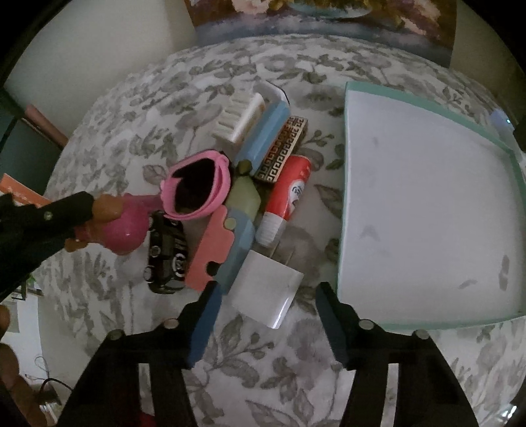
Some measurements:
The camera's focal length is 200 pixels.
To move the black toy car closer to the middle of the picture, which way would it have to go, left or right?
right

If you average the pixel positions of the white charger block at pixel (x=263, y=289) and the black toy car, is the result to the right or left of the white charger block at pixel (x=263, y=289)?
left

